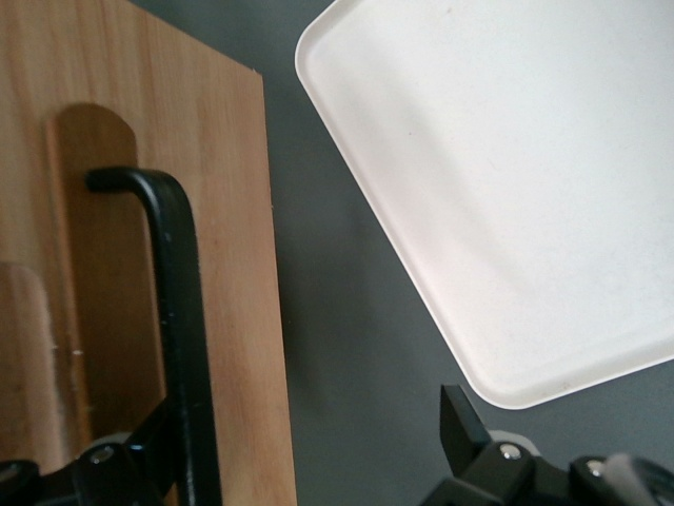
depth at point (x=223, y=34) (centimeters):
43
farther item, point (x=164, y=255) vs point (x=540, y=267):
point (x=540, y=267)
the black bar handle @ (x=177, y=316) camera depth (centimeters):
11
